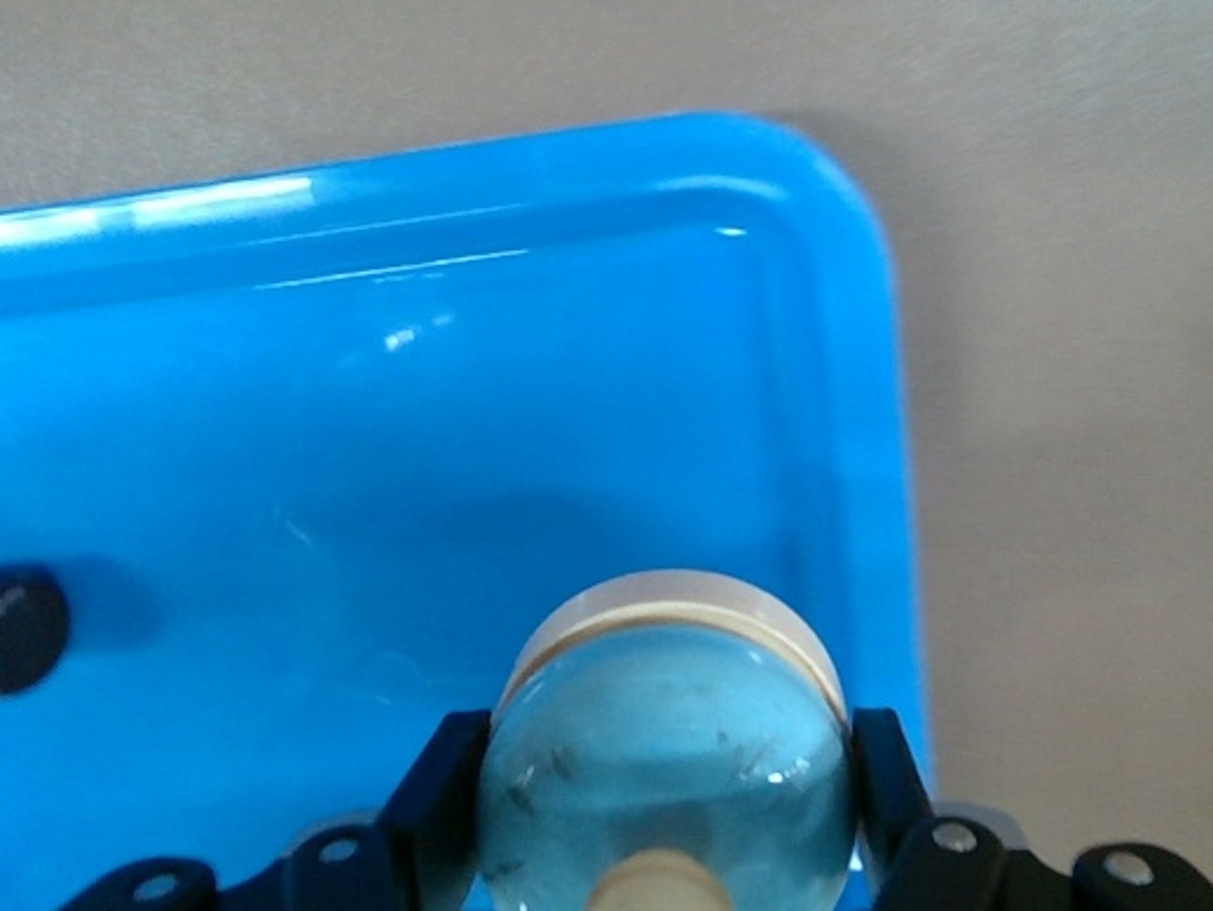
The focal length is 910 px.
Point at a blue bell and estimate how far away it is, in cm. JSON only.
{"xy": [670, 792], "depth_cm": 12.1}
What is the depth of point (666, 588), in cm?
14.9
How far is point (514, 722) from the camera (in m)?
0.132
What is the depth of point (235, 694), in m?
0.250
